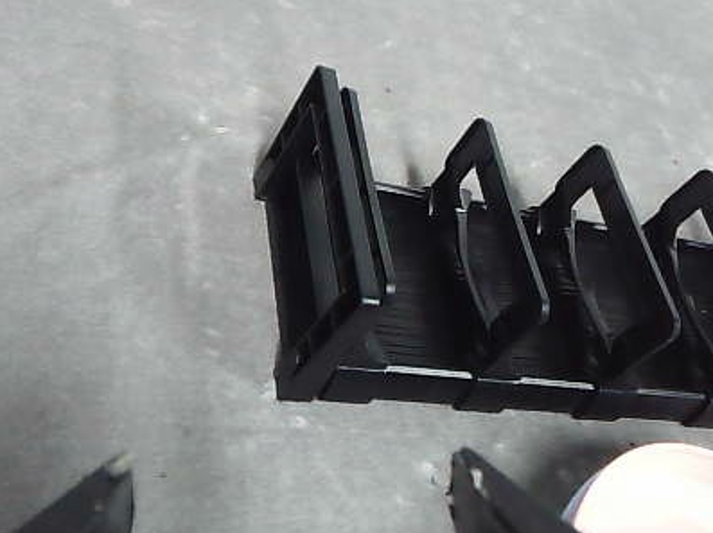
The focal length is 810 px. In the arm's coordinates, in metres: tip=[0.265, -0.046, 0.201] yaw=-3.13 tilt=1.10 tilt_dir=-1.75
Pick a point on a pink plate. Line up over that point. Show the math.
Pink plate: pixel (670, 505)
Spot straight below the gripper: below the image
Offset right in the image ≈ 0.232 m
Offset up in the image ≈ 0.101 m
Image right, in the arm's axes = (cos(yaw), sin(yaw)) = (cos(-3.13), sin(-3.13)) = (-1.000, -0.012)
Image up, in the arm's axes = (-sin(yaw), cos(yaw)) = (0.012, -1.000)
Move = offset right · image right + offset up · image up = 0.232 · (-1.000, -0.012) + 0.101 · (0.012, -1.000) = (-0.231, -0.104) m
Goal = tip + move = (0.265, -0.046) + (-0.231, -0.104) = (0.034, -0.150) m
Length of the move = √((-0.231)² + (-0.104)²) = 0.253 m
Lined up to begin with (within 0.02 m)? 0.253 ≥ 0.02, so no
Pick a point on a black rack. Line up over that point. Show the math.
Black rack: pixel (435, 295)
Spot straight below the gripper: below the image
Offset right in the image ≈ 0.135 m
Offset up in the image ≈ 0.201 m
Image right, in the arm's axes = (cos(yaw), sin(yaw)) = (cos(-3.13), sin(-3.13)) = (-1.000, -0.012)
Image up, in the arm's axes = (-sin(yaw), cos(yaw)) = (0.012, -1.000)
Move = offset right · image right + offset up · image up = 0.135 · (-1.000, -0.012) + 0.201 · (0.012, -1.000) = (-0.133, -0.203) m
Goal = tip + move = (0.265, -0.046) + (-0.133, -0.203) = (0.132, -0.249) m
Length of the move = √((-0.133)² + (-0.203)²) = 0.243 m
Lined up to begin with (within 0.02 m)? 0.243 ≥ 0.02, so no
